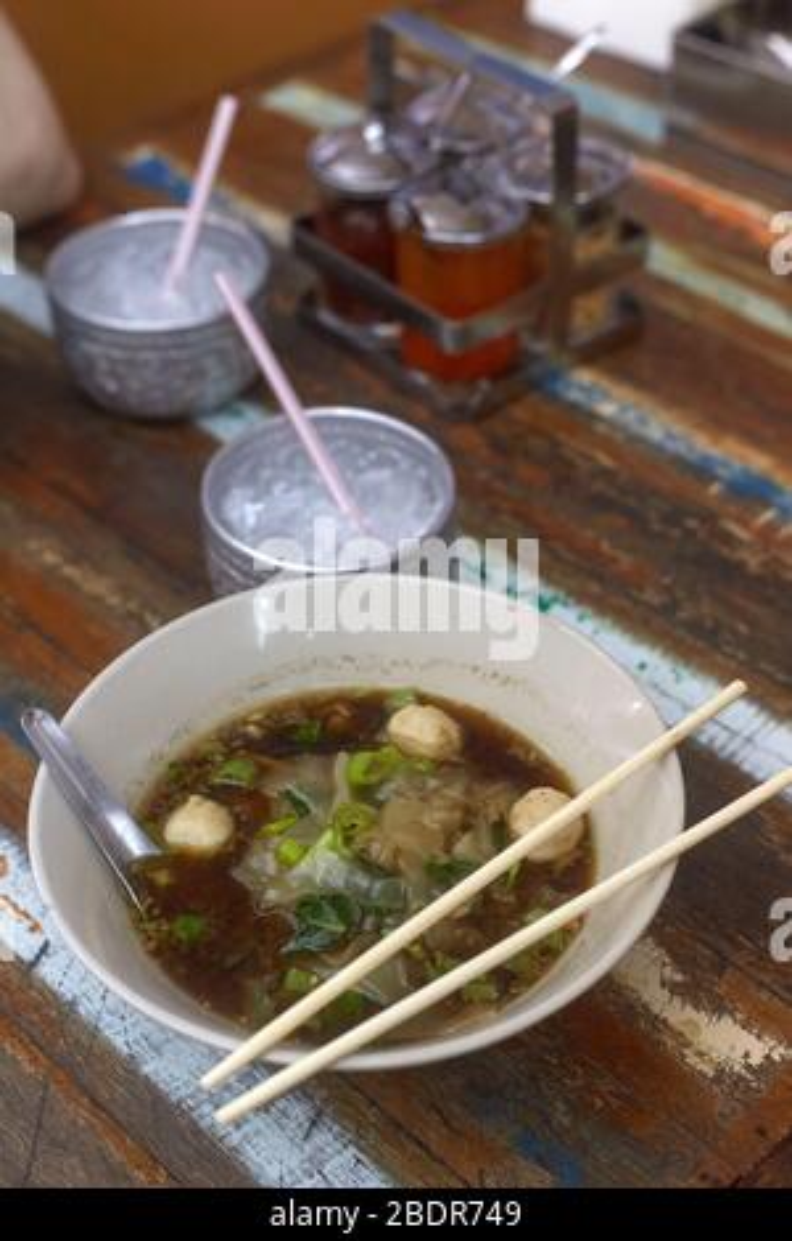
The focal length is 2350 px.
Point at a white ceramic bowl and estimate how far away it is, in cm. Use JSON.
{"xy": [315, 661], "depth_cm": 75.9}
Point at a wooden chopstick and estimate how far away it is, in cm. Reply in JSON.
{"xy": [460, 893], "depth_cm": 65.8}
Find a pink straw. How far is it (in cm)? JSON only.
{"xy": [289, 400], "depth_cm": 83.7}
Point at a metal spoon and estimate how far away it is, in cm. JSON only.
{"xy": [91, 801], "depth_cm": 69.7}
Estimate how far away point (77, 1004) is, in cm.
71.0
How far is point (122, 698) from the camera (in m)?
0.725
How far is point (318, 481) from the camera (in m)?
0.860
